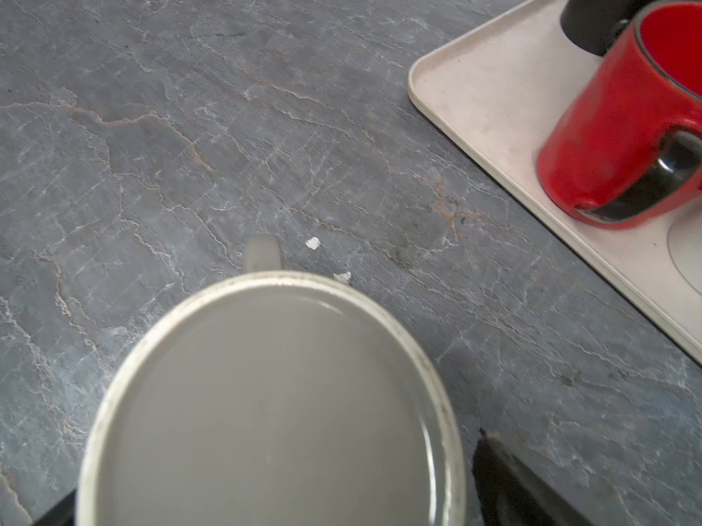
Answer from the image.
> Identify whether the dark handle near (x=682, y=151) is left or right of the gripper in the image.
Right.
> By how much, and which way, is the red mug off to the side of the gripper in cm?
17 centimeters right.
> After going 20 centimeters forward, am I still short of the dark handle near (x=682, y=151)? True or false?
False.
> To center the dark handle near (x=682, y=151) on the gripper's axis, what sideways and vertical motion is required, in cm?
16 centimeters right / 7 centimeters up.
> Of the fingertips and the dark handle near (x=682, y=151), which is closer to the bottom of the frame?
The fingertips.
